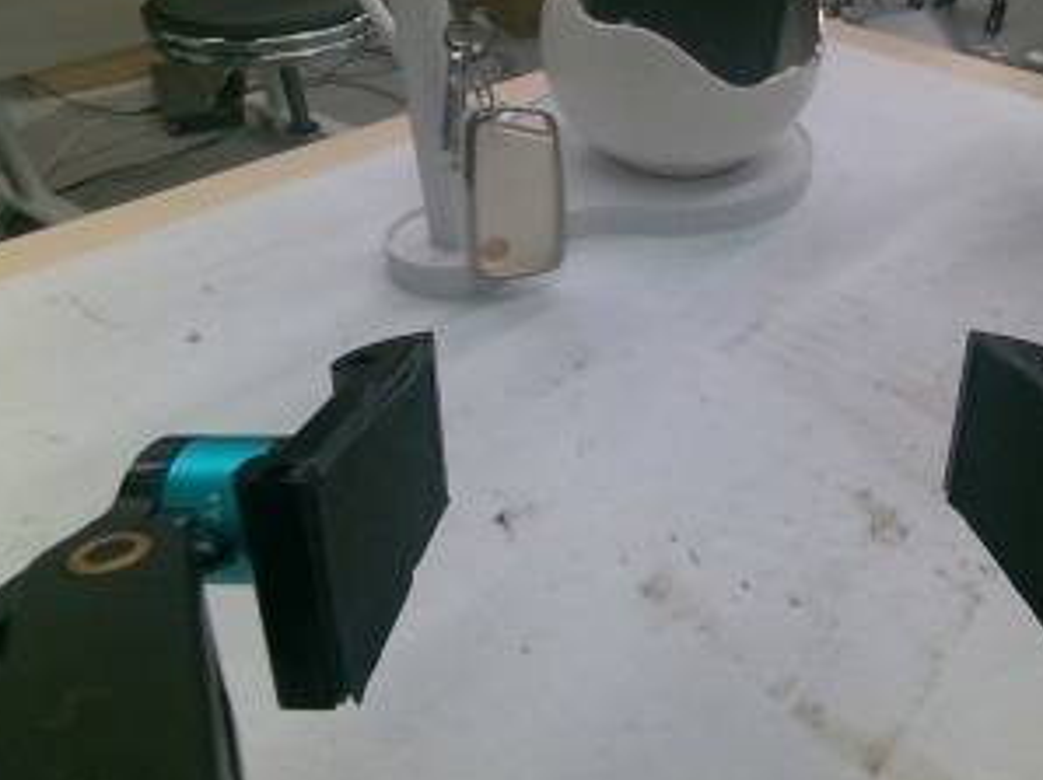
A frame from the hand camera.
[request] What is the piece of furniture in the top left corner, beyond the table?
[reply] A round stool
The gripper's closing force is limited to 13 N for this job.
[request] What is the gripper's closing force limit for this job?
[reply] The closing force limit is 13 N.
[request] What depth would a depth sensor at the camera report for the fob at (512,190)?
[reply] approx. 0.289 meters
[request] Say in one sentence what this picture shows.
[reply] An open gripper is over a stained white table, facing a white stand with a set of keys hanging from it.
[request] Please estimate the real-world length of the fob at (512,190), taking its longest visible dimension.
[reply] approx. 0.062 meters
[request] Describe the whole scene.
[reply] A robot gripper with dark jaws and a teal part reaches over a smudged white tabletop. Ahead of it, keys with a pale fob hang by a white stand, next to a rounded white container with a wavy rim. Behind the table are a padded stool and some cables on the floor.
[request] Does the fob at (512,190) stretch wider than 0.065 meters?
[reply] no
